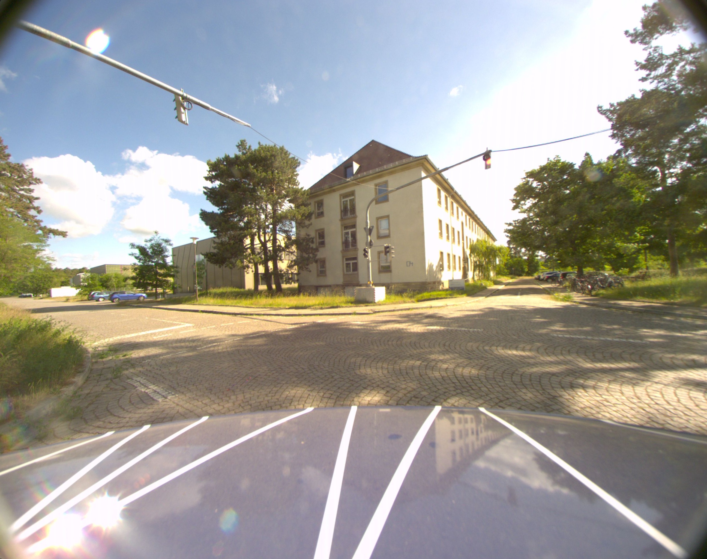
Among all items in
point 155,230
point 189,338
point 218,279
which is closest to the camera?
point 189,338

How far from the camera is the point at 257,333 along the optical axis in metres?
8.26

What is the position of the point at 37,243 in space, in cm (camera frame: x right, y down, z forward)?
(-2765, -341, 2165)

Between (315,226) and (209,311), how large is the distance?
1738 centimetres

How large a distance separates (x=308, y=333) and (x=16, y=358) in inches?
231

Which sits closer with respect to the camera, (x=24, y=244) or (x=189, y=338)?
(x=189, y=338)

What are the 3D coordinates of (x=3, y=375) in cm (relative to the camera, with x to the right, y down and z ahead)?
(-539, 143, 381)

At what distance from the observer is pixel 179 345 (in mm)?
7090

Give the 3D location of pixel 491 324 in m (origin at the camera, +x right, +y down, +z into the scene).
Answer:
(4.54, 1.38, 8.24)

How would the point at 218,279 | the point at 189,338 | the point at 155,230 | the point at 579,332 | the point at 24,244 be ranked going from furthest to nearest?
the point at 218,279 > the point at 155,230 > the point at 24,244 > the point at 189,338 > the point at 579,332

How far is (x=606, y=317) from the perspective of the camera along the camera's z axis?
8685 millimetres

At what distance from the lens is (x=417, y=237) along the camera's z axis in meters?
22.9

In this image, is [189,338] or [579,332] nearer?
[579,332]

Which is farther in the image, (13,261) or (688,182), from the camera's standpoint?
(13,261)

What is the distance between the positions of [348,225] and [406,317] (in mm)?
18018

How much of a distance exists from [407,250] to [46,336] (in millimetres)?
21884

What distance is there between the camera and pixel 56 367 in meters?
3.76

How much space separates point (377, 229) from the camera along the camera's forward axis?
25150mm

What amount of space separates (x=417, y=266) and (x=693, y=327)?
16689 millimetres

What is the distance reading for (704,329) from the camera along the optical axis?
6.52 m

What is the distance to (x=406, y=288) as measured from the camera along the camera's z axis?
23.6 meters

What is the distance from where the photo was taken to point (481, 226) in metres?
51.4

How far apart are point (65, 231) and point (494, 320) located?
5036 cm
